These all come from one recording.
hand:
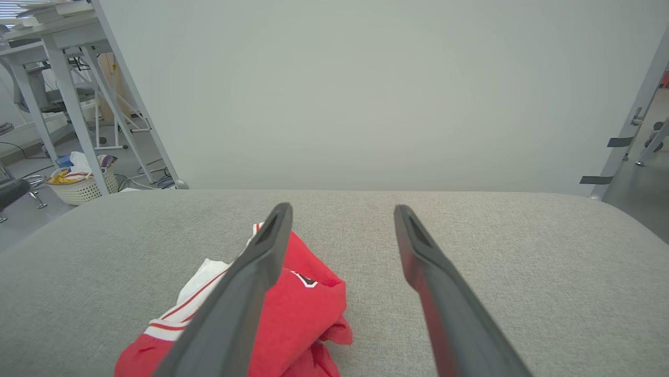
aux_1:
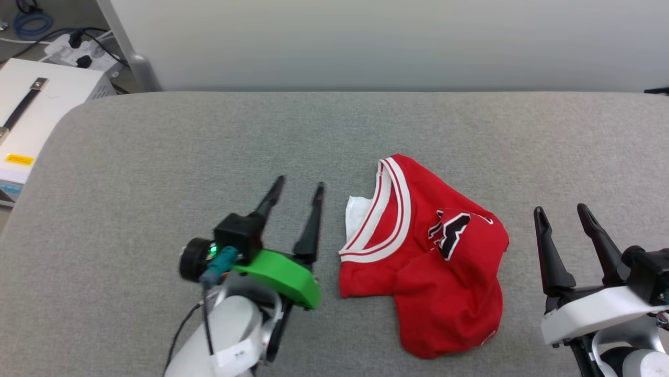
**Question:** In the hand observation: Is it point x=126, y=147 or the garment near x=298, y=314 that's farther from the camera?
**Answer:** Point x=126, y=147

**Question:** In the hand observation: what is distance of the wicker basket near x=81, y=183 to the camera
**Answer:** 1.218 m

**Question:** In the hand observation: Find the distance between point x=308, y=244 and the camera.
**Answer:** 0.349 m

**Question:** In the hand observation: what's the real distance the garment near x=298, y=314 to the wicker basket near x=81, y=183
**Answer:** 1.612 m

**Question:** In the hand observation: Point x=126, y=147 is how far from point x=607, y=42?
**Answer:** 2.689 m

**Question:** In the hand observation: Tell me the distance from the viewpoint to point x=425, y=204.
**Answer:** 0.420 m

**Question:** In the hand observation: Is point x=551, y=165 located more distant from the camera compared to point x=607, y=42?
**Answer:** Yep

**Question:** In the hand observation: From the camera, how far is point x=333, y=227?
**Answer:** 0.377 m

